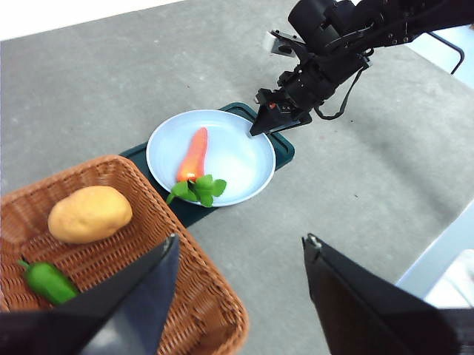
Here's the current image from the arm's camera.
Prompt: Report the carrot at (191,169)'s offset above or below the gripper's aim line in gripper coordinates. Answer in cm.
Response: For the arm to point straight at the carrot at (191,169), its up/down shift in the end effector's frame is 8.7 cm down.

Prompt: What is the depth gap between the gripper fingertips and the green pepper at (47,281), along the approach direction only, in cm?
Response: Close to 18.4 cm.

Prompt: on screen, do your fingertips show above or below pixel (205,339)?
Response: The fingertips appear above pixel (205,339) in the image.

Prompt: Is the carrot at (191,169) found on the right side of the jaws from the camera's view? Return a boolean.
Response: False

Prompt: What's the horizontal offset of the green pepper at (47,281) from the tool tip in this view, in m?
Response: It comes to 0.209 m left.

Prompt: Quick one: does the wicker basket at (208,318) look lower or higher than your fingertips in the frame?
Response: The wicker basket at (208,318) is lower in the frame.

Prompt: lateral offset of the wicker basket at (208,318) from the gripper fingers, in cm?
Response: Roughly 3.9 cm left for the wicker basket at (208,318).

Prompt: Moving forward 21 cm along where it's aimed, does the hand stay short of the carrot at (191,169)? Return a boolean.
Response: True

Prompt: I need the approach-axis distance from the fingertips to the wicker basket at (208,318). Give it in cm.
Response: The wicker basket at (208,318) is 19.1 cm ahead.

